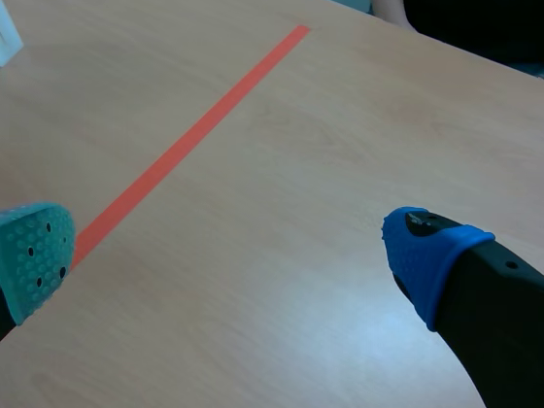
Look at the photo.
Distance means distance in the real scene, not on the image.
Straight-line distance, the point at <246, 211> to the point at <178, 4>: 14.7 inches.
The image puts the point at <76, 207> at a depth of 13.5 inches.
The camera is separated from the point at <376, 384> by 11.3 inches.
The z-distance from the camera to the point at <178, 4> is 21.9 inches.
